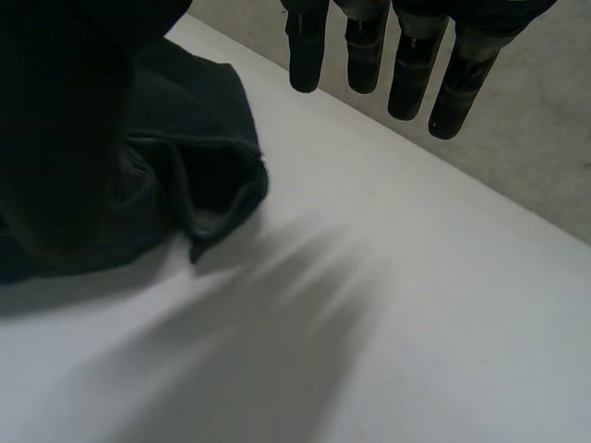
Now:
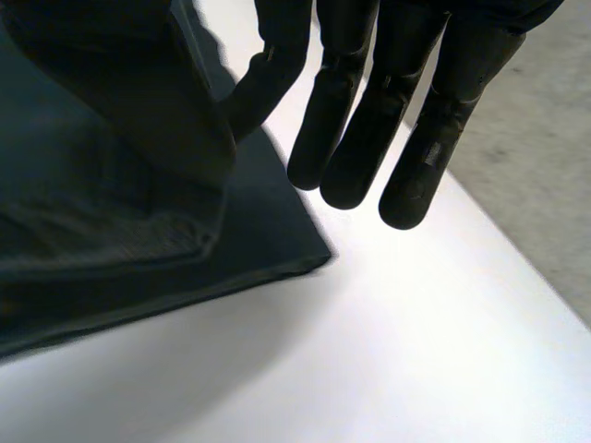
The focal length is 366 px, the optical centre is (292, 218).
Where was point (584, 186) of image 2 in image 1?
[539, 127]
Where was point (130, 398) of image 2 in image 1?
[288, 334]
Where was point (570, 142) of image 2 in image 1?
[515, 95]
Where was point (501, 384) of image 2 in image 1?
[539, 290]
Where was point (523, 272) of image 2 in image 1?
[516, 212]
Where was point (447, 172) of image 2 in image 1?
[423, 149]
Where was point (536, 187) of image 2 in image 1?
[501, 139]
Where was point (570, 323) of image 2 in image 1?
[569, 242]
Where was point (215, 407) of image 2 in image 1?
[347, 332]
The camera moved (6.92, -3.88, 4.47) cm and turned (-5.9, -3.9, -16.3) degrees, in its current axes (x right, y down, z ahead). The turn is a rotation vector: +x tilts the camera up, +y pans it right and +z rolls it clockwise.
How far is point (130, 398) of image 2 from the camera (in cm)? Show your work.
Same point in image 1: (288, 334)
Lens distortion: small
Without the rotation = (288, 334) rotated by (5.9, 3.9, 16.3) degrees = (286, 292)
Disparity in x = 286 - 130 = 156 px
Pixels from centre = 286 - 292 = -6 px
Depth = (focal length * move right - pixels from centre * move ahead) / disparity = (366 * 6.92 - (-6) * 4.47) / 156 = (2532.72 - (-26.82)) / 156 = 2559.54 / 156 = 16.4 cm
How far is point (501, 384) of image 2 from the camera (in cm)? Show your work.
Same point in image 1: (539, 290)
Lens distortion: small
Without the rotation = (539, 290) rotated by (5.9, 3.9, 16.3) degrees = (544, 325)
Disparity in y = 325 - 384 = -59 px
Pixels from centre = 325 - 218 = 107 px
Depth = (focal length * move down - pixels from centre * move ahead) / disparity = (366 * (-3.88) - 107 * 4.47) / (-59) = (-1420.08 - 478.29) / (-59) = -1898.37 / (-59) = 32.2 cm
